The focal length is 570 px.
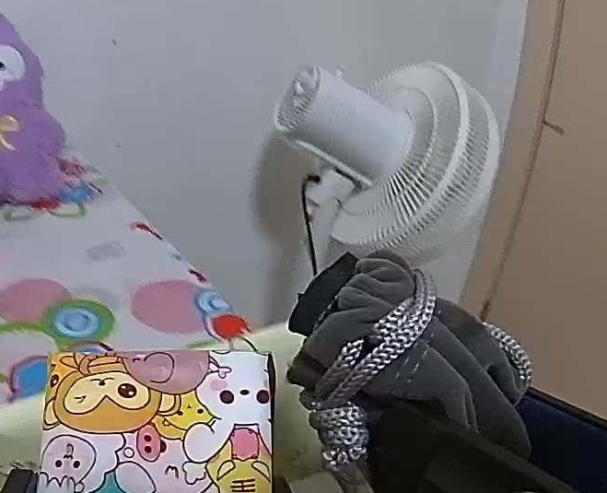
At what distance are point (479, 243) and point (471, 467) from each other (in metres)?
1.22

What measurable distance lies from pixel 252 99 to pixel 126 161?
20.1 cm

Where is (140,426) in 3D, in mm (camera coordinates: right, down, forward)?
(-31, 35, 103)

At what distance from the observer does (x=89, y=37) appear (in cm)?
59.4

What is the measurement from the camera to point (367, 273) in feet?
0.41

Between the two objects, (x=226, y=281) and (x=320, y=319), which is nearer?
(x=320, y=319)

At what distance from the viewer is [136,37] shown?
2.075 feet

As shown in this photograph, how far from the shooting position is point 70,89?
0.61m

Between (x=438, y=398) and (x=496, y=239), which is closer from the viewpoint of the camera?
(x=438, y=398)

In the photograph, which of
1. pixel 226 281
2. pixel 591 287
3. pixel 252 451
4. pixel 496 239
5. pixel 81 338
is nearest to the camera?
pixel 252 451

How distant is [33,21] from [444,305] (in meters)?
0.58

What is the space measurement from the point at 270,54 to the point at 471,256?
28.51 inches

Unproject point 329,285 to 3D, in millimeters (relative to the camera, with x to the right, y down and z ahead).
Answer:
(6, 8, 125)

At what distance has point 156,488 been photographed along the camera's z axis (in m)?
0.09

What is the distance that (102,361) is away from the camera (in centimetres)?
11.1

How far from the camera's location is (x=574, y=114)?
99.7cm

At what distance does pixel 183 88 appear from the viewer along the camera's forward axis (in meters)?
0.70

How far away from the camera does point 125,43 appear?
0.63 meters

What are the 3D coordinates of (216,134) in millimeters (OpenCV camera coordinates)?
(-113, -154, 767)

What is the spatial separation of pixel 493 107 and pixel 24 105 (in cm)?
91.6

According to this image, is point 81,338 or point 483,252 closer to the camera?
point 81,338

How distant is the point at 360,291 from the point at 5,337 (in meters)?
0.28

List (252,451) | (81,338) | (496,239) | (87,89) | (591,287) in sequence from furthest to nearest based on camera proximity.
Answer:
1. (496,239)
2. (591,287)
3. (87,89)
4. (81,338)
5. (252,451)
